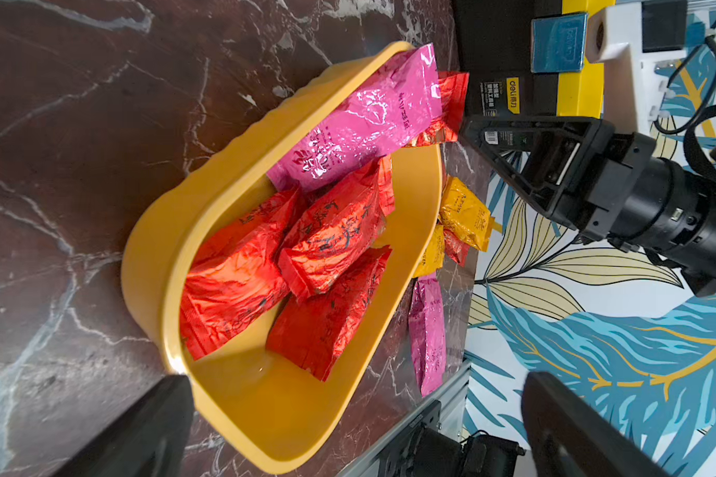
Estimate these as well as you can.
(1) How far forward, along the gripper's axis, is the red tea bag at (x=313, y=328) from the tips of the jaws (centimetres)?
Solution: About 10.9 centimetres
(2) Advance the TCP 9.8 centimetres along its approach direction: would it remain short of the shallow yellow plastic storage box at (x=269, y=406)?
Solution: No
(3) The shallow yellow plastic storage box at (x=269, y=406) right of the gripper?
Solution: No
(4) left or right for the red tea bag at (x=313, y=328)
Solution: Left
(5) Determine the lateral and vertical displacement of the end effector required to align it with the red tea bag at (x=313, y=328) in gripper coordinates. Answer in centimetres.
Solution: Left: 2.8 centimetres and down: 9.6 centimetres
